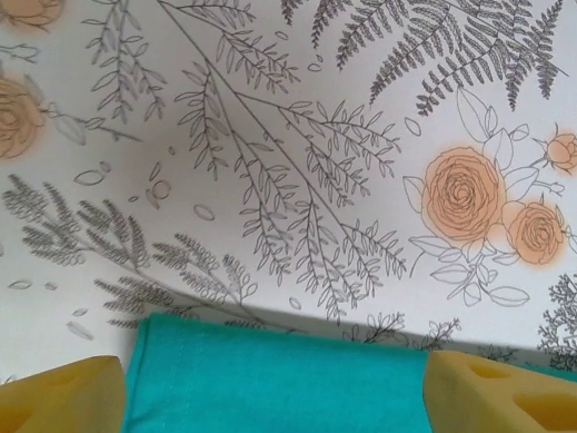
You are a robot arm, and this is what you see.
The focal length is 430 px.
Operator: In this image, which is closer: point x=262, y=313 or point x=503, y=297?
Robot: point x=262, y=313
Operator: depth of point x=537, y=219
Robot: approx. 19.4 centimeters
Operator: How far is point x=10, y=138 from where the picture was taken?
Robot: approx. 13.3 centimeters
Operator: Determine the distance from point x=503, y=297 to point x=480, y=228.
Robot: approx. 3.1 centimeters
